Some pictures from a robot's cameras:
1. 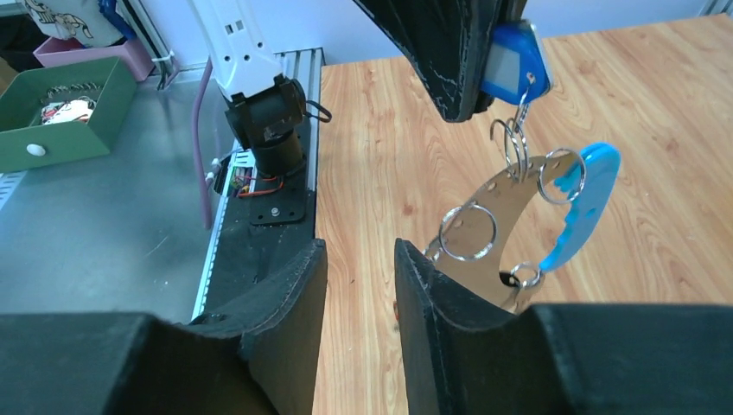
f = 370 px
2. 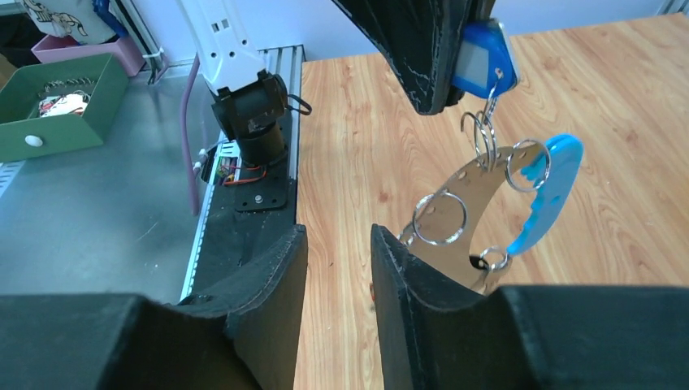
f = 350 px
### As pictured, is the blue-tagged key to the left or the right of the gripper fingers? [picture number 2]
right

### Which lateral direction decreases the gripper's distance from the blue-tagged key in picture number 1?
right

